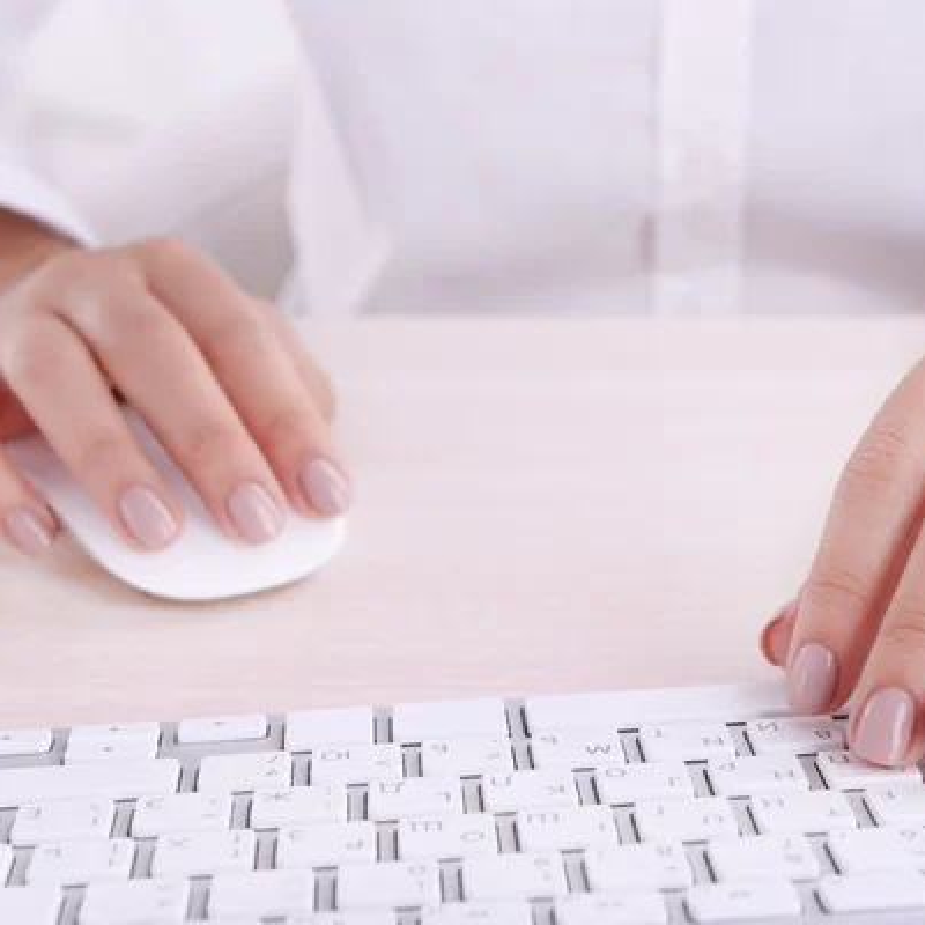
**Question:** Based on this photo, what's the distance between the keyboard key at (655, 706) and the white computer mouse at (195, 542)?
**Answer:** about 4.8 inches

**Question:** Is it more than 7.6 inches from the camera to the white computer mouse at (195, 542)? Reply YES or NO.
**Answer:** YES

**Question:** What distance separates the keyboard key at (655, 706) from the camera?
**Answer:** about 15.7 inches

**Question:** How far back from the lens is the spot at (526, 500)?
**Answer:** about 20.1 inches

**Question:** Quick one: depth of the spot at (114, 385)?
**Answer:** about 20.0 inches

